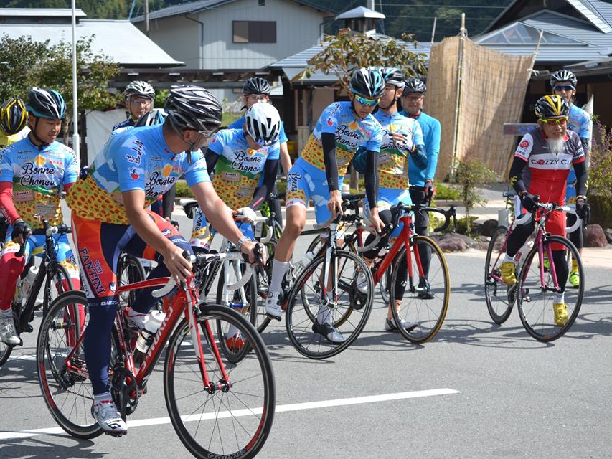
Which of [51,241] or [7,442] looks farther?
[51,241]

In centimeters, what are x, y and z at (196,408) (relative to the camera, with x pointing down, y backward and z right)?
(93, -473, -56)

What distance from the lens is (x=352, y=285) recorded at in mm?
7402

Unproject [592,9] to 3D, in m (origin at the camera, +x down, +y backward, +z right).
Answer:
(-9.22, -38.31, 12.00)

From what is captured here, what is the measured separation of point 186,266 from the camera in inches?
176

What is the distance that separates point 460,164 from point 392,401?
10385mm

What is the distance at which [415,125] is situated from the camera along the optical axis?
880cm

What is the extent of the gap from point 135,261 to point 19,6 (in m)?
72.8

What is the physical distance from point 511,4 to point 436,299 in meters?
37.5

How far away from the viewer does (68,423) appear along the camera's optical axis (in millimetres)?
5215

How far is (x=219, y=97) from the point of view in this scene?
62659mm

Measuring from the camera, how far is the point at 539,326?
803cm

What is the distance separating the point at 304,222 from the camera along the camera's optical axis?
7219mm

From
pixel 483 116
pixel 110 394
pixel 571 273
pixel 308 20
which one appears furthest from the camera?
pixel 308 20

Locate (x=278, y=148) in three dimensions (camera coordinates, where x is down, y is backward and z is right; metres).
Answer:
(-0.68, -7.65, -0.23)

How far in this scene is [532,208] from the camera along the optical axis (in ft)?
25.9

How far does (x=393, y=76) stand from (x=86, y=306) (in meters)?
4.20

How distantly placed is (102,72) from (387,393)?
1130 inches

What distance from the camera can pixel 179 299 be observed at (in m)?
4.59

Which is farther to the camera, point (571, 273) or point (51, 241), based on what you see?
point (571, 273)

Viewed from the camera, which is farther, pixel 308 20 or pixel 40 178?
pixel 308 20

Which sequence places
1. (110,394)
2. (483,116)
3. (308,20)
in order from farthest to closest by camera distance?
(308,20), (483,116), (110,394)

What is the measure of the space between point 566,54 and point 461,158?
8977mm
